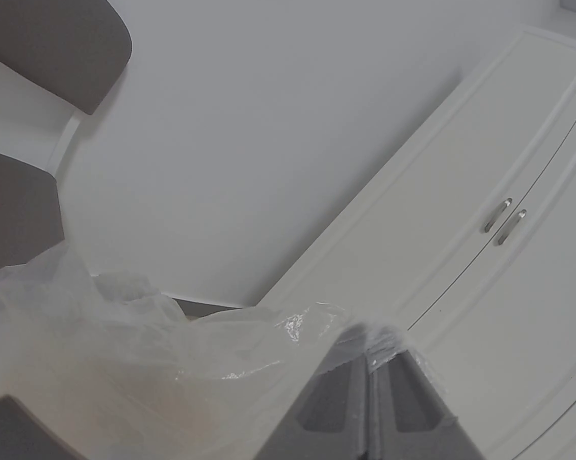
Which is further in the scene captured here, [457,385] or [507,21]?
[507,21]

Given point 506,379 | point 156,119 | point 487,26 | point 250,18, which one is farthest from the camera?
point 487,26

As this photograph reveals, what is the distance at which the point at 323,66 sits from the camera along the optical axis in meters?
0.68

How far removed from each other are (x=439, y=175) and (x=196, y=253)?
2.766 ft

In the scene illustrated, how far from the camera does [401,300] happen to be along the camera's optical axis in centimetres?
60.7

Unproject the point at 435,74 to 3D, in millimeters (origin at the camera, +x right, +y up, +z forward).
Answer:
(577, 646, 836)

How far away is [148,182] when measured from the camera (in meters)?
0.71

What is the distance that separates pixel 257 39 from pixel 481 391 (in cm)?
98.3

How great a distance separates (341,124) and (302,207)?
1.167 feet

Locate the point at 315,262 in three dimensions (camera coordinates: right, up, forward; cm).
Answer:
(8.3, -10.3, 82.3)

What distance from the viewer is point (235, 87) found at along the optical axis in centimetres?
63.7

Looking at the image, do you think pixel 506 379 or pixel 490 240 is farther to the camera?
pixel 490 240

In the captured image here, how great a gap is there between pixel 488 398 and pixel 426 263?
35.2cm

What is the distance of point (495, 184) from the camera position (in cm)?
51.2

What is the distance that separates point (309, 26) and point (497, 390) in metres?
1.01

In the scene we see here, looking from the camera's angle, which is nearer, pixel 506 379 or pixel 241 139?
pixel 506 379

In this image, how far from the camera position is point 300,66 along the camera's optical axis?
2.146 ft

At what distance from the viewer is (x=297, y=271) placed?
2.832 ft

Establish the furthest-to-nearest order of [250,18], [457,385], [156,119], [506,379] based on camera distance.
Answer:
[156,119] → [250,18] → [457,385] → [506,379]

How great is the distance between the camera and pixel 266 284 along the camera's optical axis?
126.3cm

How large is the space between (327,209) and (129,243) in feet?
2.43

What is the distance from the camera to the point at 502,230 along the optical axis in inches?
18.70

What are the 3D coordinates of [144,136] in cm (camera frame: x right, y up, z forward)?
(-37.5, 21.9, 62.9)
